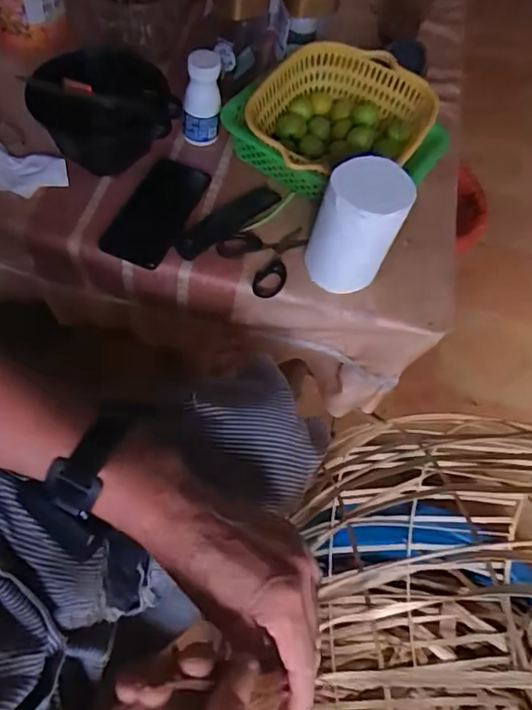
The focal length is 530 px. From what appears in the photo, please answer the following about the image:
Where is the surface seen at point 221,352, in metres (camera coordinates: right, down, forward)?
(-0.066, -0.005, 0.766)

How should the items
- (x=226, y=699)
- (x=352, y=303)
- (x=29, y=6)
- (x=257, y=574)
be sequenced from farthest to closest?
(x=29, y=6) > (x=352, y=303) > (x=257, y=574) > (x=226, y=699)

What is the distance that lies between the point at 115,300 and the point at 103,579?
1.190ft

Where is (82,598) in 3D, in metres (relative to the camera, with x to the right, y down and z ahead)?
(-0.152, 0.200, 0.430)

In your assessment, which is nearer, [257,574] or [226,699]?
[226,699]

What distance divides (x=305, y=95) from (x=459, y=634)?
0.78m

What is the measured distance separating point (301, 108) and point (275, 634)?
59.8 cm

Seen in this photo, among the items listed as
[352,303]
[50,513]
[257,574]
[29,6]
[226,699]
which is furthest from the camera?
[29,6]

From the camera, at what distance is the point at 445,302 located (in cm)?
59.8

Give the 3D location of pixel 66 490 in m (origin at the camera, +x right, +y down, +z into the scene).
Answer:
(-0.132, 0.089, 0.339)

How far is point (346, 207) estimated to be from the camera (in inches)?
19.59

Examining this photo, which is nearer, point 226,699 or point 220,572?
point 226,699

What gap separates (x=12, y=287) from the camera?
27.16 inches

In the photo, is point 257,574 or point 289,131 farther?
point 289,131

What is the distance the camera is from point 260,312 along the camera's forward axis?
2.019ft

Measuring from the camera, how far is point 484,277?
45.30 inches

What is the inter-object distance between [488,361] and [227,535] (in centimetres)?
94.8

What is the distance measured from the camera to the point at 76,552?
0.37 metres

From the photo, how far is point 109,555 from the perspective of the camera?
41.1 centimetres

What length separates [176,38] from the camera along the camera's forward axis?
706mm

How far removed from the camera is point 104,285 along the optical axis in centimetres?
63.8

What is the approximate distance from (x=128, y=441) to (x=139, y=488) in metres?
0.03

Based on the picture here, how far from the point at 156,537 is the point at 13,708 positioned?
164mm
